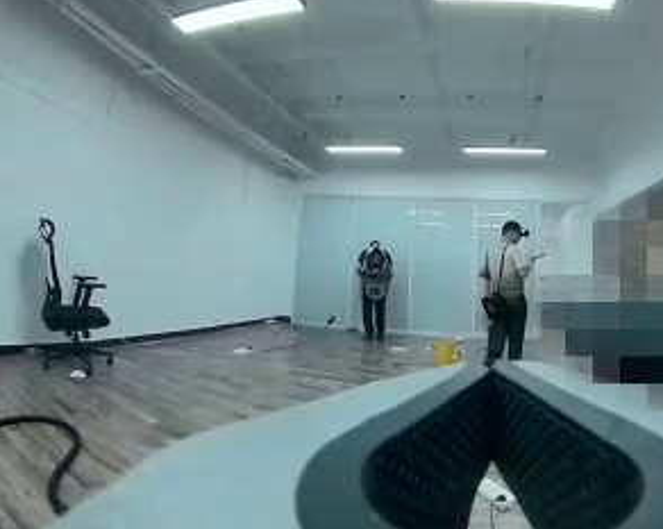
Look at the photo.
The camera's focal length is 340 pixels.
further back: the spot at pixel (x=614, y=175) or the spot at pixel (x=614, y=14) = spot at pixel (x=614, y=175)
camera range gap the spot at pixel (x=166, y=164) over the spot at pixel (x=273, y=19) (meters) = 0.8
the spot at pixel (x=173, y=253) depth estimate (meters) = 4.6
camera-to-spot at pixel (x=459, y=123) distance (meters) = 5.1
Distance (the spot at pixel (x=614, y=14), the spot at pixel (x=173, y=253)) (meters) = 5.7
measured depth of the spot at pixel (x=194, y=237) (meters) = 4.9
